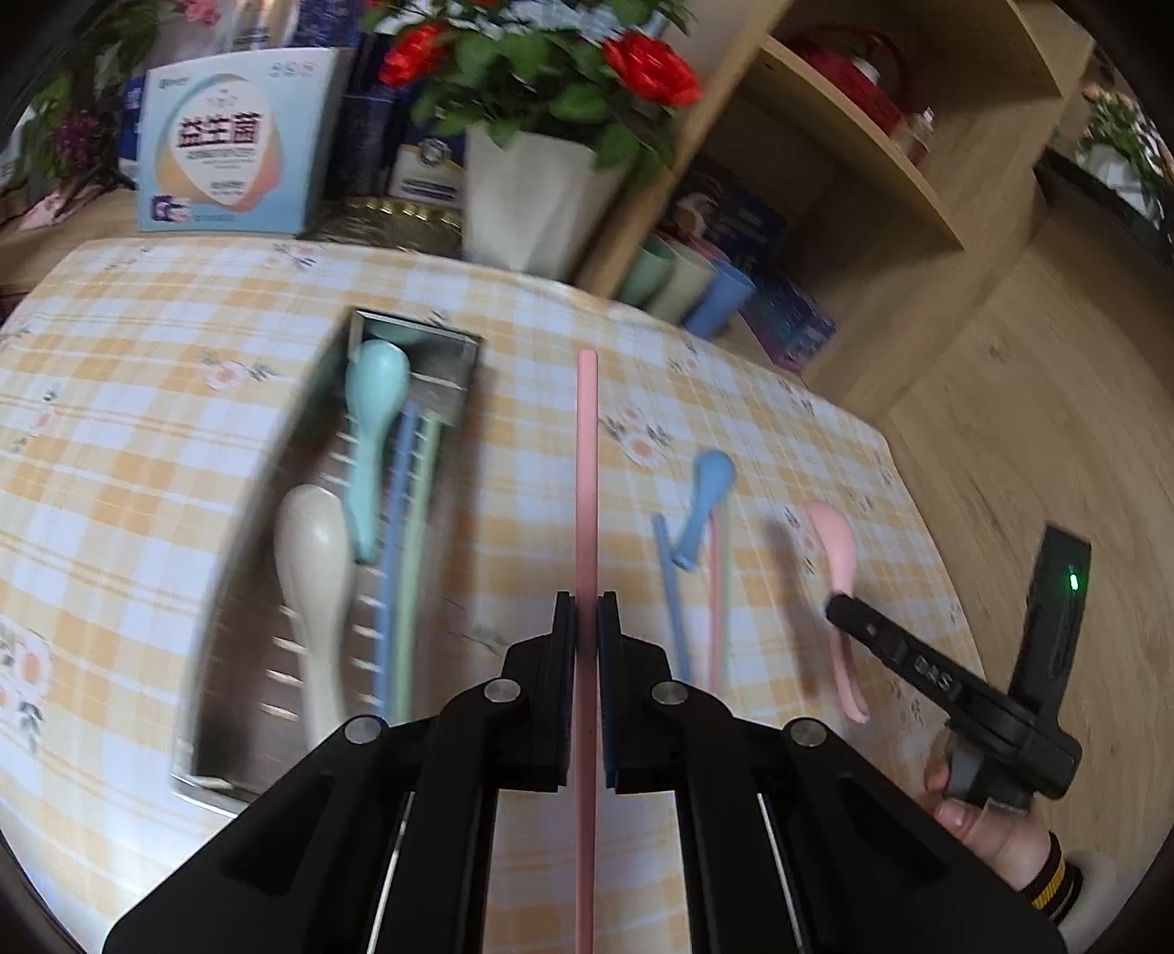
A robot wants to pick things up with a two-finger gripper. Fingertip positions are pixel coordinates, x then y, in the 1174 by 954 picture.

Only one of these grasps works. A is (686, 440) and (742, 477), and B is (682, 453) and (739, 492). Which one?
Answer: B

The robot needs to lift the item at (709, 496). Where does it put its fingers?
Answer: [[684, 457], [735, 496]]

